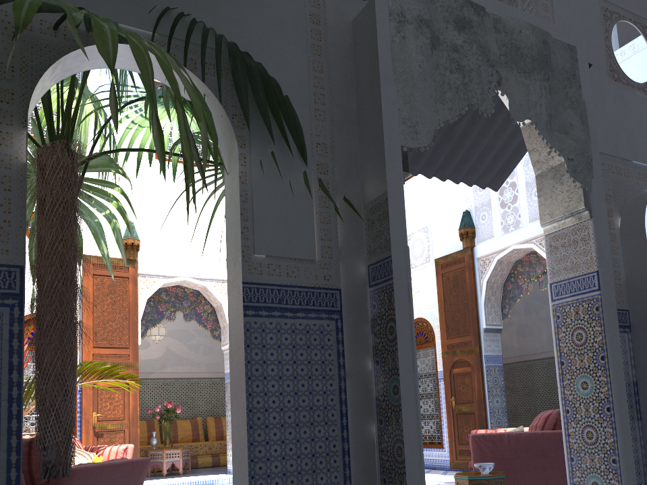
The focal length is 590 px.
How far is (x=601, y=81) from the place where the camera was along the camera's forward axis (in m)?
3.58

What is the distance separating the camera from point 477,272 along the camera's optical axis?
6.67 m

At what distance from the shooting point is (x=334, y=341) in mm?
2267

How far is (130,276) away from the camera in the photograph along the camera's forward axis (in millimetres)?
6501

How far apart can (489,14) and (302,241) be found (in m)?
1.34

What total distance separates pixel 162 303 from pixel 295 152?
4.98 meters

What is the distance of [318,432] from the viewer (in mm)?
2122

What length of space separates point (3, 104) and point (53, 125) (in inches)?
15.8

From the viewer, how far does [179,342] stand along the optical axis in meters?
8.92

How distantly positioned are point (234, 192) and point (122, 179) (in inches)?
202

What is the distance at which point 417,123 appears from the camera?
7.83 feet

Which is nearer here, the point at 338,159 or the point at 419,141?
the point at 419,141

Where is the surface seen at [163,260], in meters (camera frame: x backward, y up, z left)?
(-6.80, -0.20, 1.82)

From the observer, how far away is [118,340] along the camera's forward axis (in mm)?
6222

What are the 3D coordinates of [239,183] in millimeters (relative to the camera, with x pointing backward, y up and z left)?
(-2264, 213, 310)

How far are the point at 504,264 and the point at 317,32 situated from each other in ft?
14.8

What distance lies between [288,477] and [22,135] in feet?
4.67

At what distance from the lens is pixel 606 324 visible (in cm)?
264

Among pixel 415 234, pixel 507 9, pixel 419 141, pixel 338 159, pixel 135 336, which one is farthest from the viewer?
pixel 415 234

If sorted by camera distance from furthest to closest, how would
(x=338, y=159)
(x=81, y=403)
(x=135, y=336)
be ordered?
(x=135, y=336) > (x=81, y=403) > (x=338, y=159)

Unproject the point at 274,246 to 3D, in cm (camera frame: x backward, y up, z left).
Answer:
(-225, -2, 18)

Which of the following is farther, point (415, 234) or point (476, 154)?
point (415, 234)

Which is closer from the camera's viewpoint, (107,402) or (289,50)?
(289,50)
